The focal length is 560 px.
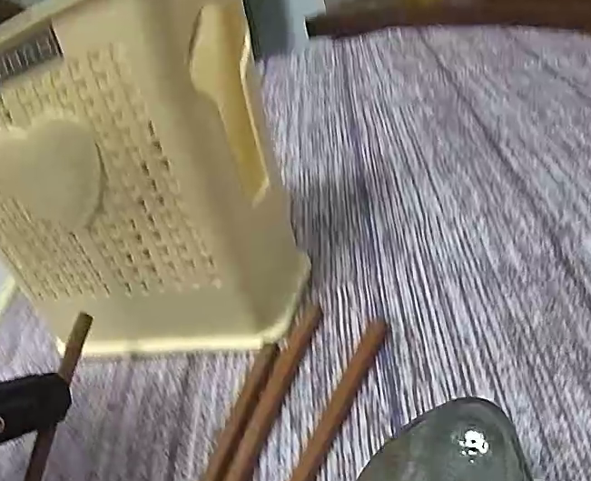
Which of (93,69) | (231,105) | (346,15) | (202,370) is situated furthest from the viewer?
(346,15)

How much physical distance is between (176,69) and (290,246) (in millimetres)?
102

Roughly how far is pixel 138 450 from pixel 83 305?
74 mm

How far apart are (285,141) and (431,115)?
10.2 cm

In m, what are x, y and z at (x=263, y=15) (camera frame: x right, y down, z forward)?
(-0.075, -0.407, 0.957)

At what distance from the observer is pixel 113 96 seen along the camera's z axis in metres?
0.17

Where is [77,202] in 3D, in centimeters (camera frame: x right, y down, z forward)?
(-8.2, -1.7, 19.8)

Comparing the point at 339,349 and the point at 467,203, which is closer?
the point at 339,349

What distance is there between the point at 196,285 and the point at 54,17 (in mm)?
112

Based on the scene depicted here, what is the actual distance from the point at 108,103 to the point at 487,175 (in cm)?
20.0

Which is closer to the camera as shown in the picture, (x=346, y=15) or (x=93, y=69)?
(x=93, y=69)

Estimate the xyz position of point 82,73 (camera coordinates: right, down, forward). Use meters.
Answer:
(-0.070, -0.055, 0.165)

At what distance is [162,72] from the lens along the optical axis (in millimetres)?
161

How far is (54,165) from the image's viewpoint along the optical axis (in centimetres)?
18.9

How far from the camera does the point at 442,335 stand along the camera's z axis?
0.20m

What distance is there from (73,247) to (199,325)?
0.204ft

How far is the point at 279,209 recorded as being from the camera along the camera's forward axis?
235mm

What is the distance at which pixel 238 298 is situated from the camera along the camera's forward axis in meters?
0.21

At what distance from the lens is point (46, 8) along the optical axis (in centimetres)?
15.1

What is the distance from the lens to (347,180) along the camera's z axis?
32.0cm

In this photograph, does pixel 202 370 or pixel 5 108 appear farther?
pixel 202 370

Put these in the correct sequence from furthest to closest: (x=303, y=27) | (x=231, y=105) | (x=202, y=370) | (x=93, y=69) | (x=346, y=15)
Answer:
(x=303, y=27)
(x=346, y=15)
(x=202, y=370)
(x=231, y=105)
(x=93, y=69)

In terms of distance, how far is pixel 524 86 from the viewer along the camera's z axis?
38.2 cm
